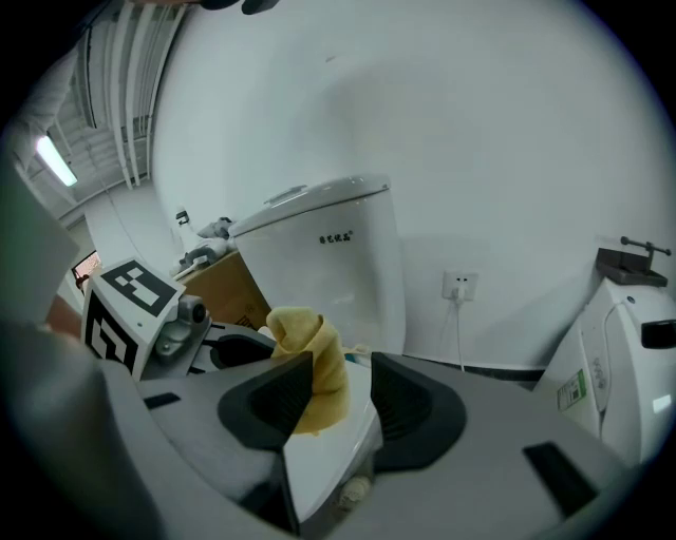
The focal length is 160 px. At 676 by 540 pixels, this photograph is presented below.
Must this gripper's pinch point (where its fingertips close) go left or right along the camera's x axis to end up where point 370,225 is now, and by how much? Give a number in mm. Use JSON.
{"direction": "right", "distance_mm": 43}

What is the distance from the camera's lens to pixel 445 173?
0.258 meters

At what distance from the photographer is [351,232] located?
0.187 metres

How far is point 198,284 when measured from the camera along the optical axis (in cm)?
36.5

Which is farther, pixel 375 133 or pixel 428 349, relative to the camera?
pixel 428 349

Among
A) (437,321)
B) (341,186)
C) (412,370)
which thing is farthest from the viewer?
(437,321)

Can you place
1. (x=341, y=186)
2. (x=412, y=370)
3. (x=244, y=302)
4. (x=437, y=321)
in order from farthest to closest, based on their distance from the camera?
1. (x=244, y=302)
2. (x=437, y=321)
3. (x=341, y=186)
4. (x=412, y=370)

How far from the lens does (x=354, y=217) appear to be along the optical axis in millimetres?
175

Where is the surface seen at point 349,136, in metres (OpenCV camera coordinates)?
(0.023, -0.317, 0.301)

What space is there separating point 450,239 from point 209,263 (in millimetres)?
752

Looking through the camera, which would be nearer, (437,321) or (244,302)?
(437,321)

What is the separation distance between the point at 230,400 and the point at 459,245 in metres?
0.429

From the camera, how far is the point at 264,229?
0.863 ft

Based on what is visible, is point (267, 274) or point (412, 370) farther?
point (267, 274)

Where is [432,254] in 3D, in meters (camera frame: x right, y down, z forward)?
(0.229, -0.047, 0.357)

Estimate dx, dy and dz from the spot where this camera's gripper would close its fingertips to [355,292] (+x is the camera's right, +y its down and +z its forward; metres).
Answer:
(0.031, -0.025, 0.128)

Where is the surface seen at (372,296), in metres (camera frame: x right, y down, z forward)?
(0.048, 0.034, 0.225)

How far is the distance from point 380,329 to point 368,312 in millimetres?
40

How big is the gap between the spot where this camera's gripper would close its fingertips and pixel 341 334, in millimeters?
219

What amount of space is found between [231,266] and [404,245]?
1.672 feet

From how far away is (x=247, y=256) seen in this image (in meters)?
0.358

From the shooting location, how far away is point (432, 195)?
0.292 metres

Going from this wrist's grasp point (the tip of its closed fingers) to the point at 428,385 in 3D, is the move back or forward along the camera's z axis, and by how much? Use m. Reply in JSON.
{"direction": "back", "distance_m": 0.052}

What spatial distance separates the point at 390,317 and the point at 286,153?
1.686 feet

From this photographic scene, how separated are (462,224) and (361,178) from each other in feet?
0.907

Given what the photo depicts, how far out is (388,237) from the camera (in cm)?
21.6

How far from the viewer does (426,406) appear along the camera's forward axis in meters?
0.050
